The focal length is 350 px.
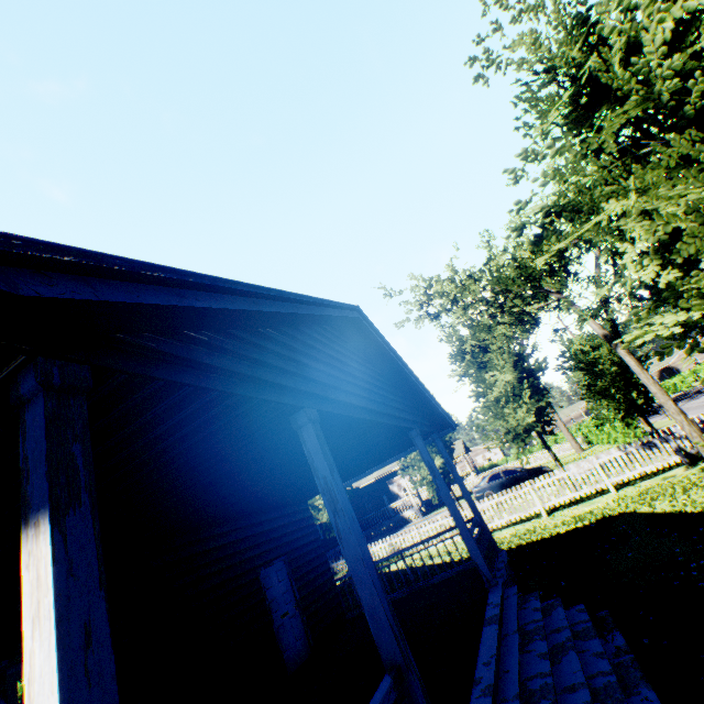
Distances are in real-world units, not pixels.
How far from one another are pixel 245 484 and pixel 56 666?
492 cm

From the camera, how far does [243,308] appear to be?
275 centimetres

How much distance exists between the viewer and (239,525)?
8867mm

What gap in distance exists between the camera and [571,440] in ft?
117

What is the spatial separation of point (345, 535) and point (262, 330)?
2.35m

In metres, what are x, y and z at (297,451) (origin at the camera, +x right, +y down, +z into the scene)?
(-0.85, 1.55, 5.49)

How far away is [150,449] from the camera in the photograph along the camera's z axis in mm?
3168

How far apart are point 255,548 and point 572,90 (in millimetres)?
10336

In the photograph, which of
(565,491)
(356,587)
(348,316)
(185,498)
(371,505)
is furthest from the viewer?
(371,505)

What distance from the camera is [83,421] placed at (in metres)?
1.76

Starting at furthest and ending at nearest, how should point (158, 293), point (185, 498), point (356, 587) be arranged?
point (185, 498)
point (356, 587)
point (158, 293)

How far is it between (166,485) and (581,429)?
40.6 metres

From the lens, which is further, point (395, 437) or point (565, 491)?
point (565, 491)

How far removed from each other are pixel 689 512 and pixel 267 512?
11.0 meters

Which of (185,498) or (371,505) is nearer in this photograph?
(185,498)

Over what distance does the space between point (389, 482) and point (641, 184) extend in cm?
4920

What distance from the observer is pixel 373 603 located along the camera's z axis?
3.18 m

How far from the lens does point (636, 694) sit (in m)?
4.20

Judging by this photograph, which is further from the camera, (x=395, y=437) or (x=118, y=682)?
(x=395, y=437)

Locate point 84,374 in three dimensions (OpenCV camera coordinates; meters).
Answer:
(-1.43, 0.12, 1.87)

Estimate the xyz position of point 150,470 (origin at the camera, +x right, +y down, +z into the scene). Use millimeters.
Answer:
(-2063, 1209, 3598)

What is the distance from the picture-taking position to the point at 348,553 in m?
3.38

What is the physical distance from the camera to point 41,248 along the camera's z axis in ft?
4.41
